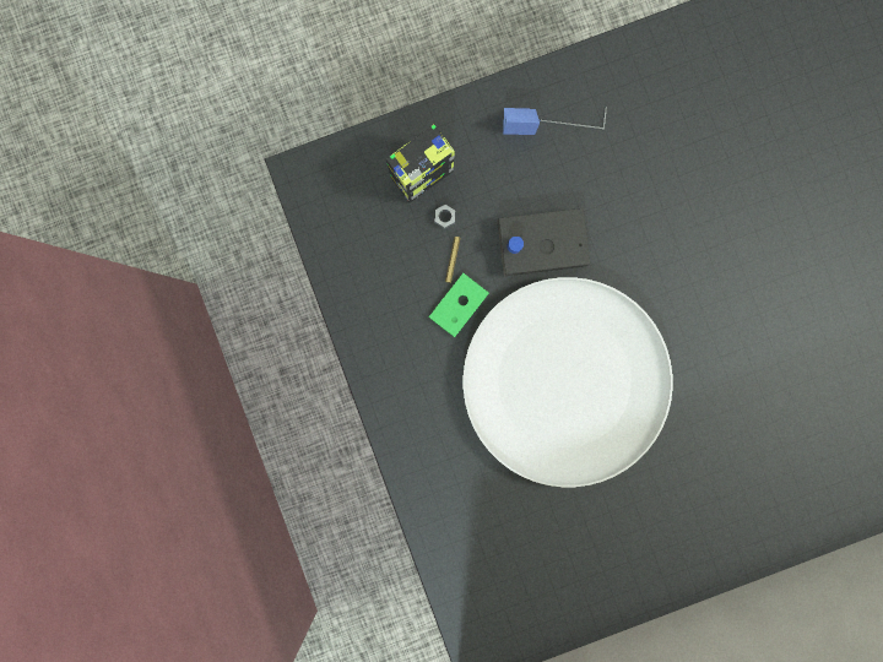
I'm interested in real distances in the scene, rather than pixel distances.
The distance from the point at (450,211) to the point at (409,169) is 109 mm.
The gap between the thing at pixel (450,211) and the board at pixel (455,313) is 63 mm.
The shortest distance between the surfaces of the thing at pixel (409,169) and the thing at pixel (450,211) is 29 mm.
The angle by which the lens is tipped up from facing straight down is 1°.
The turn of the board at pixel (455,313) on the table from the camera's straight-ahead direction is 37°.
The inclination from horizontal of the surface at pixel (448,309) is 1°.
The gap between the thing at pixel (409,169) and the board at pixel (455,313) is 115 mm.
